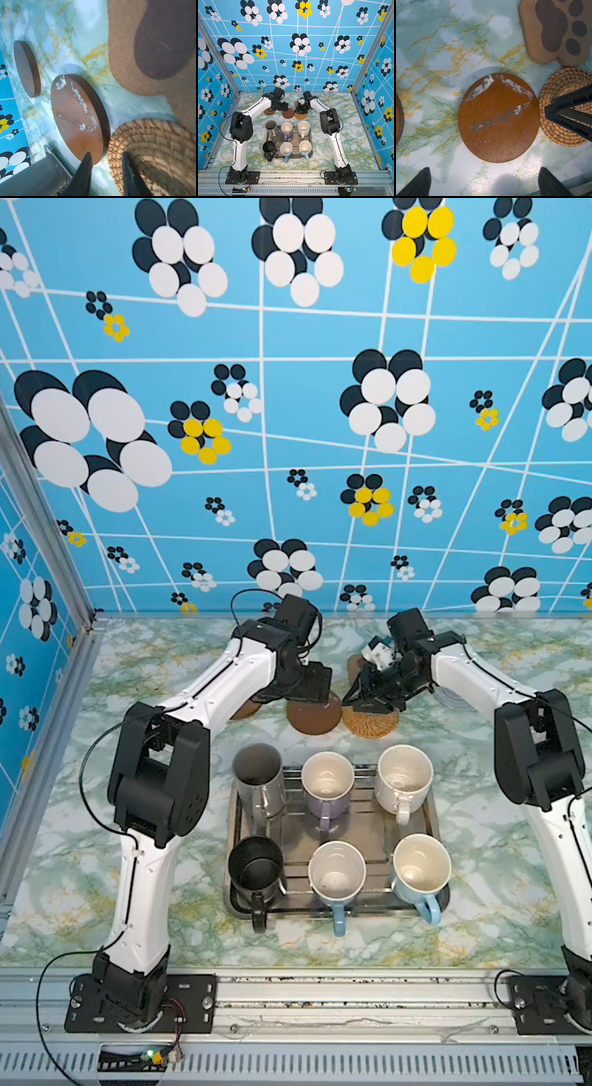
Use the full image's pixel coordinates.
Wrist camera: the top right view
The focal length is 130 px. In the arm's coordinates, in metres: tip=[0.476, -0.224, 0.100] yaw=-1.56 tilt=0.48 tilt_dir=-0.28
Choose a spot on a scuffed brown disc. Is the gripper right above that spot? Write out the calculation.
Scuffed brown disc: pixel (498, 119)
Going straight down, the gripper lands at: (473, 140)
Offset right in the image ≈ 0.033 m
Offset up in the image ≈ 0.024 m
Image right, in the arm's axes = (cos(yaw), sin(yaw)) = (cos(-1.56), sin(-1.56)) = (0.011, -1.000)
Image up, in the arm's axes = (-sin(yaw), cos(yaw)) = (1.000, 0.011)
Move = offset right * image right + offset up * image up = 0.033 * (0.011, -1.000) + 0.024 * (1.000, 0.011) = (0.024, -0.033) m
Target = tip + move = (0.476, -0.224) + (0.024, -0.033) = (0.500, -0.257) m
Length of the move = sqrt(0.024^2 + (-0.033)^2) = 0.041 m
Lined up (within 0.02 m)? 0.041 >= 0.02, so no
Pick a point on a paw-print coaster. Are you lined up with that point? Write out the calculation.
Paw-print coaster: pixel (559, 26)
Going straight down, the gripper lands at: (473, 140)
Offset right in the image ≈ 0.118 m
Offset up in the image ≈ 0.141 m
Image right, in the arm's axes = (cos(yaw), sin(yaw)) = (cos(-1.56), sin(-1.56)) = (0.011, -1.000)
Image up, in the arm's axes = (-sin(yaw), cos(yaw)) = (1.000, 0.011)
Move = offset right * image right + offset up * image up = 0.118 * (0.011, -1.000) + 0.141 * (1.000, 0.011) = (0.142, -0.116) m
Target = tip + move = (0.476, -0.224) + (0.142, -0.116) = (0.618, -0.340) m
Length of the move = sqrt(0.142^2 + (-0.116)^2) = 0.183 m
Lined up (within 0.02 m)? 0.183 >= 0.02, so no
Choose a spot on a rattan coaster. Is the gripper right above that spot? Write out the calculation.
Rattan coaster: pixel (569, 82)
Going straight down, the gripper lands at: (473, 140)
Offset right in the image ≈ 0.133 m
Offset up in the image ≈ 0.069 m
Image right, in the arm's axes = (cos(yaw), sin(yaw)) = (cos(-1.56), sin(-1.56)) = (0.011, -1.000)
Image up, in the arm's axes = (-sin(yaw), cos(yaw)) = (1.000, 0.011)
Move = offset right * image right + offset up * image up = 0.133 * (0.011, -1.000) + 0.069 * (1.000, 0.011) = (0.070, -0.132) m
Target = tip + move = (0.476, -0.224) + (0.070, -0.132) = (0.546, -0.356) m
Length of the move = sqrt(0.070^2 + (-0.132)^2) = 0.149 m
Lined up (within 0.02 m)? 0.149 >= 0.02, so no
